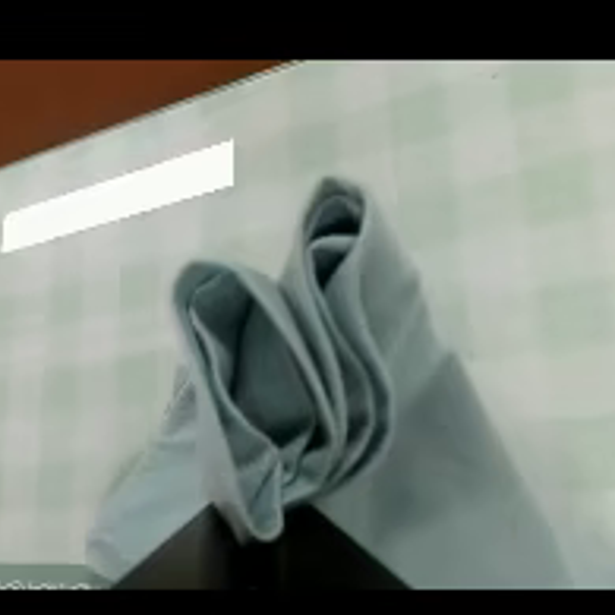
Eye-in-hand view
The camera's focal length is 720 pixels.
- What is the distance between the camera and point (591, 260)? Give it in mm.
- 417 mm
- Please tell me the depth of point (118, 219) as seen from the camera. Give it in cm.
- 59.3 cm
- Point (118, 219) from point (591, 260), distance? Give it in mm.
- 361 mm
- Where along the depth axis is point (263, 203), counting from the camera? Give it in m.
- 0.532 m
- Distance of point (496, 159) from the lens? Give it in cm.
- 46.2 cm
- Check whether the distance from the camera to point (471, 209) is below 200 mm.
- no
